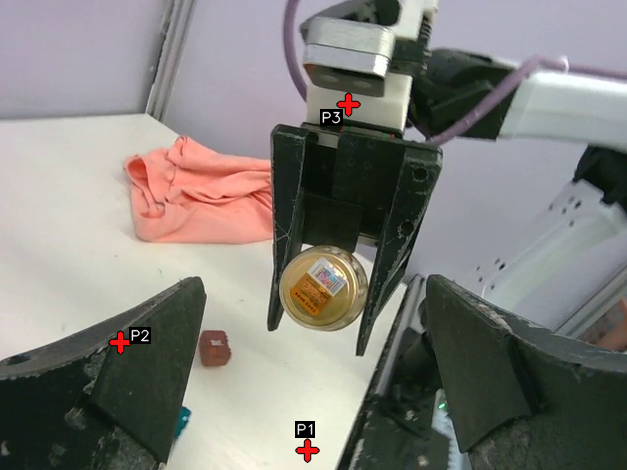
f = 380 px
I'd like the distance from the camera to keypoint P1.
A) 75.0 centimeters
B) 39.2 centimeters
B) 39.2 centimeters
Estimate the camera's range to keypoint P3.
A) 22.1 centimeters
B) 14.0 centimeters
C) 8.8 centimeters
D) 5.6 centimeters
A) 22.1 centimeters
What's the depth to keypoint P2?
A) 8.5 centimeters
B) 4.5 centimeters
A) 8.5 centimeters
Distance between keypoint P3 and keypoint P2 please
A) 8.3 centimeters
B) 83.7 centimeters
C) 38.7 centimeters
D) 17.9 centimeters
D) 17.9 centimeters
